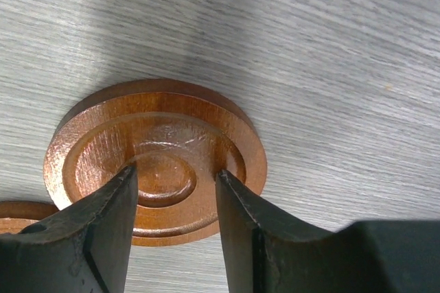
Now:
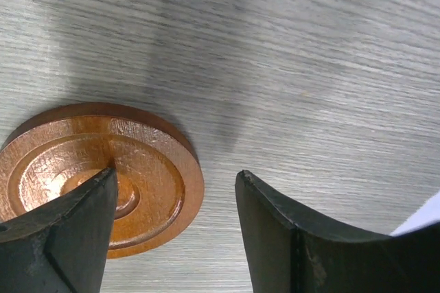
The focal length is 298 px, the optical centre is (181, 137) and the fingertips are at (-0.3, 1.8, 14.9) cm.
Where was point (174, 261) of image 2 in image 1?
[210, 254]
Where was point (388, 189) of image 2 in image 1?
out of view
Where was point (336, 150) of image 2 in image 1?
[406, 153]
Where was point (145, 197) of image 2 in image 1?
[201, 185]
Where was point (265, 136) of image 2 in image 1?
[336, 130]
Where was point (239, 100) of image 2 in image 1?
[319, 89]
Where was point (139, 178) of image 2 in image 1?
[199, 165]
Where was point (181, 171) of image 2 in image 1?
[246, 162]
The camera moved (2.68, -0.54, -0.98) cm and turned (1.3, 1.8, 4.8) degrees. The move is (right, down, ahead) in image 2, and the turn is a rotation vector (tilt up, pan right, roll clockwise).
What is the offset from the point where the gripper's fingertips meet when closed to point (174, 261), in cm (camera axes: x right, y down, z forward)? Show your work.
In image 1: (210, 254)
Lens distortion: small
Without the rotation = (210, 254) rotated by (-1.3, -1.8, -4.8) degrees = (211, 259)
Disparity in x = 211 - 174 = 37 px
Pixels from centre = 211 - 181 = 30 px
Depth = (focal length * move right - pixels from centre * move ahead) / disparity = (298 * 2.68 - 30 * (-0.98)) / 37 = (798.64 - (-29.4)) / 37 = 828.04 / 37 = 22.4 cm
Right of the camera = (x - centre x) * depth / focal length = (174 - 181) * 22.4 / 298 = -0.5 cm
Down from the camera = (y - centre y) * depth / focal length = (261 - 137) * 22.4 / 298 = 9.3 cm
Offset = (right, down, depth) - fingertips = (-0.5, 9.3, 22.4) - (-0.3, 1.8, 14.9) = (-0.2, 7.5, 7.5) cm
Between the fingers? no
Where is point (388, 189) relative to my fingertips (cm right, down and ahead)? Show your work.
In image 1: out of view, so can't triangulate
Depth by eye: about 20.7 cm
Right of the camera = (x - centre x) * depth / focal length = (388 - 181) * 20.7 / 298 = 14.4 cm
Down from the camera = (y - centre y) * depth / focal length = (189 - 137) * 20.7 / 298 = 3.6 cm
Offset = (right, down, depth) - fingertips = (14.4, 3.6, 20.7) - (-0.3, 1.8, 14.9) = (14.7, 1.8, 5.8) cm
Between the fingers? no
